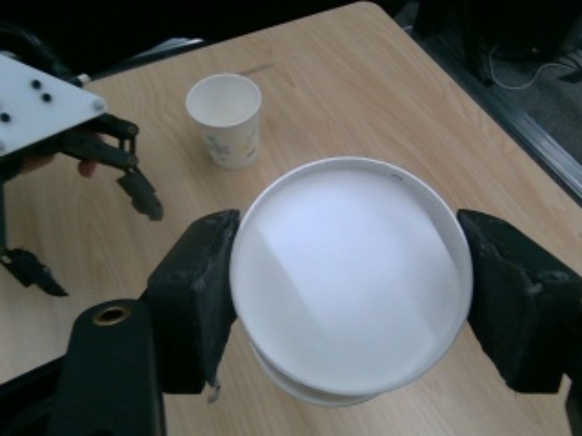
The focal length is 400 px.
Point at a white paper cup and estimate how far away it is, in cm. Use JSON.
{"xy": [224, 95], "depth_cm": 40.8}
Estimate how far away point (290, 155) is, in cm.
44.8
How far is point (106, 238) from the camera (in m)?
0.39
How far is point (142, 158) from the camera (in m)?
0.44
